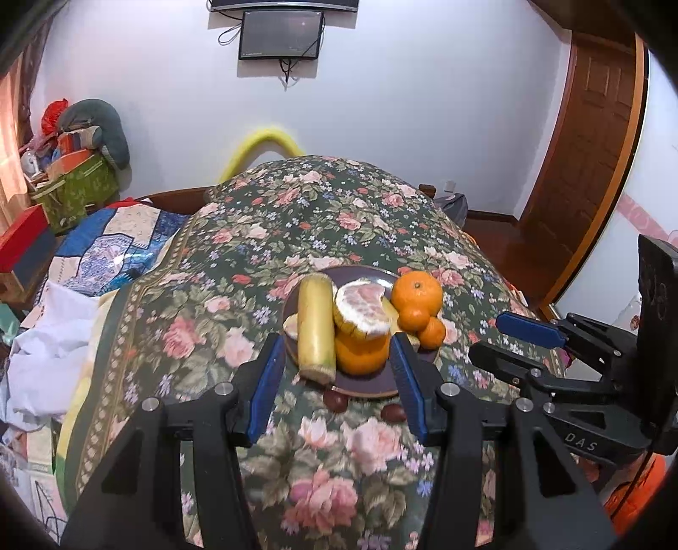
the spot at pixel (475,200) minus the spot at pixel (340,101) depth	649mm.
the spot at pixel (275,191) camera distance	569mm.
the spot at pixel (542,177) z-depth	1559mm.
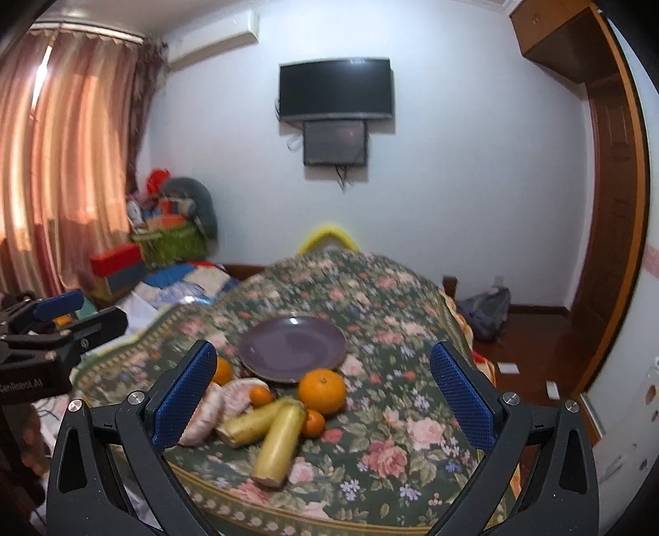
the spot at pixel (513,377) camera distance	1026mm.
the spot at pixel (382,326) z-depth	545mm.
